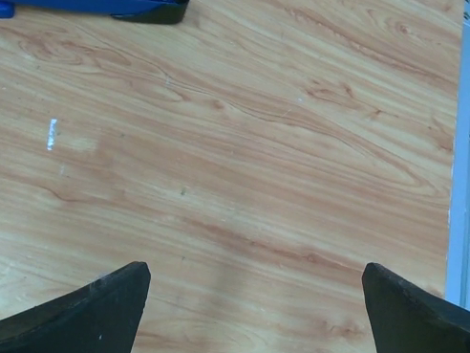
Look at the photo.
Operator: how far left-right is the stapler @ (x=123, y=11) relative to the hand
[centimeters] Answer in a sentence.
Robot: With respect to the gripper tips, the lateral displacement of the stapler @ (x=123, y=11) is 11.8 cm to the left.
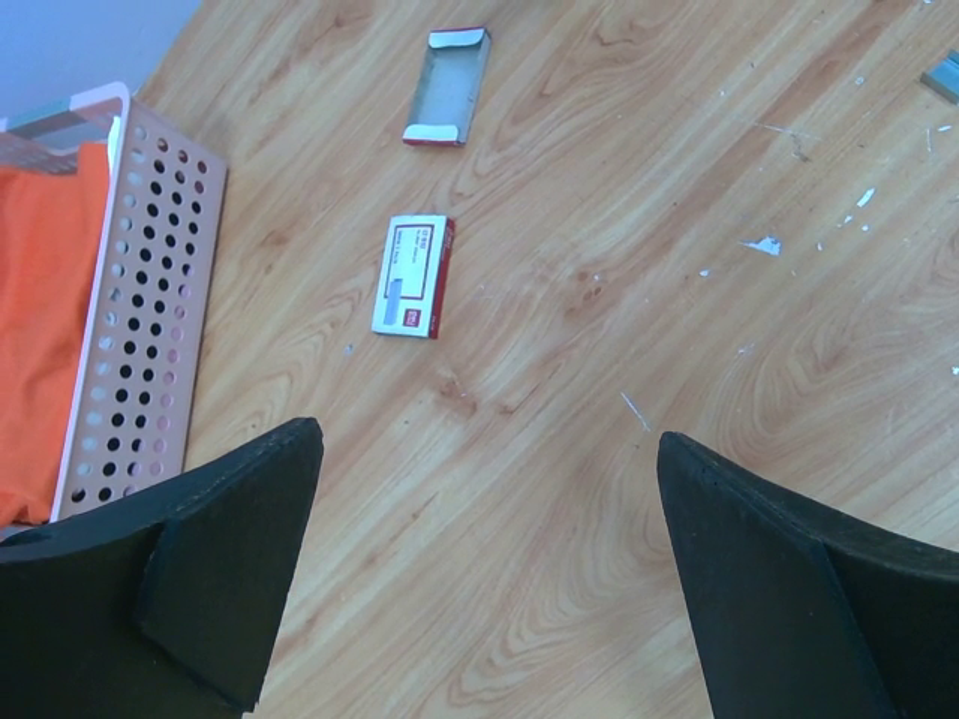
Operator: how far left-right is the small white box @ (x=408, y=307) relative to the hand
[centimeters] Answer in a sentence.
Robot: With respect to the gripper tips, the lateral displacement of the small white box @ (x=408, y=307) is 4.7 cm to the left.
